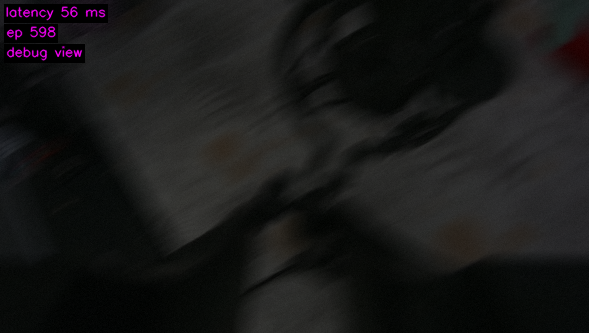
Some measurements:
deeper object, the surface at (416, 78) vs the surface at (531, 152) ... The surface at (531, 152).
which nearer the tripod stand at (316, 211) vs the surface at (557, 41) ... The tripod stand at (316, 211).
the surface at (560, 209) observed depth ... 298 millimetres.
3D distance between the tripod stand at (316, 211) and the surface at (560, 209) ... 307 millimetres.
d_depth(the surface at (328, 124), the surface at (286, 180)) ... 234 millimetres.
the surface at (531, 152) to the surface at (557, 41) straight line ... 125 millimetres.
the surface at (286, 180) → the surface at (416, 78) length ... 71 millimetres.
